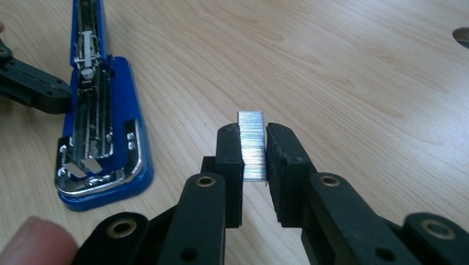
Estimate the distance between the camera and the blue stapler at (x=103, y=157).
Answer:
Estimated at 14.3 centimetres.
